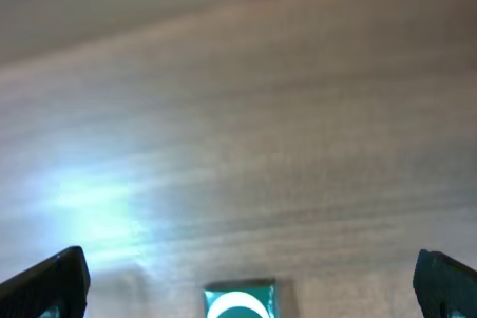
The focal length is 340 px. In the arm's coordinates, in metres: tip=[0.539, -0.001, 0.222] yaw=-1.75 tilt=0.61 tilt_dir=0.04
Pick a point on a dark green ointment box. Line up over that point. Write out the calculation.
Dark green ointment box: at (240, 302)
Going straight down, the gripper lands at: (297, 217)
Error right in the image ≈ -0.049 m
Error up in the image ≈ -0.072 m
Image right, in the arm's axes = (cos(yaw), sin(yaw)) = (cos(-1.75), sin(-1.75)) = (-0.178, -0.984)
Image up, in the arm's axes = (-sin(yaw), cos(yaw)) = (0.984, -0.178)
Move = error right × image right + error up × image up = -0.049 × (-0.178, -0.984) + (-0.072) × (0.984, -0.178) = (-0.062, 0.061) m
Goal = tip + move = (0.539, -0.001) + (-0.062, 0.061) = (0.477, 0.060) m
Length of the move = √((-0.062)² + 0.061²) = 0.087 m
Already lined up (within 0.02 m)? 0.087 ≥ 0.02, so no
